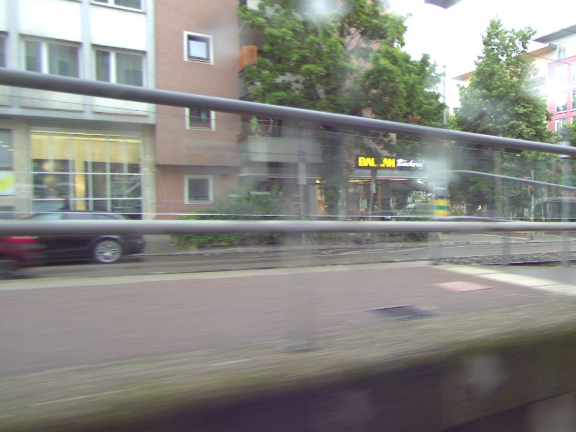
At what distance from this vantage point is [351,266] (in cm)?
397

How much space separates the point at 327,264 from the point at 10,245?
26.2 feet

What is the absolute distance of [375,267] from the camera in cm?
388

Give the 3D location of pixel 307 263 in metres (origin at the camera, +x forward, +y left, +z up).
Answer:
(4.05, -0.18, -0.41)

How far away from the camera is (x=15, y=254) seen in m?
9.69

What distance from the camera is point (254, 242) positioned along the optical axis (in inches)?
662

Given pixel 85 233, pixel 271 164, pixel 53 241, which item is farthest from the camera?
pixel 271 164

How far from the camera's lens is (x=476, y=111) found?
28399 millimetres

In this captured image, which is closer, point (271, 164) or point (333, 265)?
point (333, 265)

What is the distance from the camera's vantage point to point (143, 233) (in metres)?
13.5

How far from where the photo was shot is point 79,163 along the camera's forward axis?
59.6 inches

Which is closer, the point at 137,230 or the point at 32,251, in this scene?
the point at 32,251

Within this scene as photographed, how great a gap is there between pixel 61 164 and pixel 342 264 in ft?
9.22

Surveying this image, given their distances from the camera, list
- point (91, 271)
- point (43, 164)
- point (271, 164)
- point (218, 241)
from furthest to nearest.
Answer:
point (271, 164), point (218, 241), point (91, 271), point (43, 164)

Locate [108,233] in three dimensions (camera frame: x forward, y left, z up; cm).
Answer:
(1308, 476, -44)

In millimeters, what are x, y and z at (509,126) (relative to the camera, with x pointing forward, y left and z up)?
(26896, -13971, 5431)

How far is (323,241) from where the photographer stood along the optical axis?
17.8 m

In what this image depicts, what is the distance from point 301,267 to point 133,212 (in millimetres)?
2422

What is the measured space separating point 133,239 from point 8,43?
41.1ft

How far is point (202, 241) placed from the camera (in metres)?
16.4

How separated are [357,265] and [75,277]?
691 cm

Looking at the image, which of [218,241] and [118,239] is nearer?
[118,239]

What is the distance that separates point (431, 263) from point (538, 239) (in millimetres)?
6963
